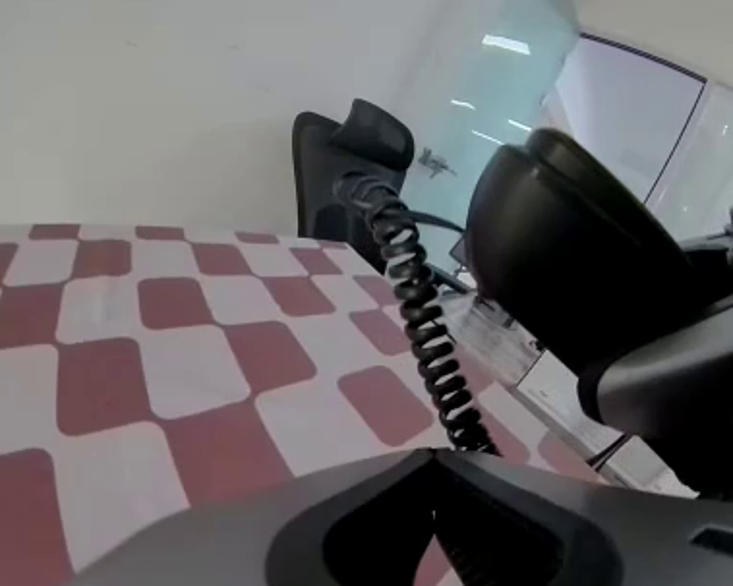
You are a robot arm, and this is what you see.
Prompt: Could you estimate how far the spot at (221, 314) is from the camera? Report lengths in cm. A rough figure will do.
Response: 28

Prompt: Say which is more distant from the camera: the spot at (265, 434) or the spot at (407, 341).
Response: spot at (407, 341)

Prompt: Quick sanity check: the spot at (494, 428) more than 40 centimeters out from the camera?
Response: no

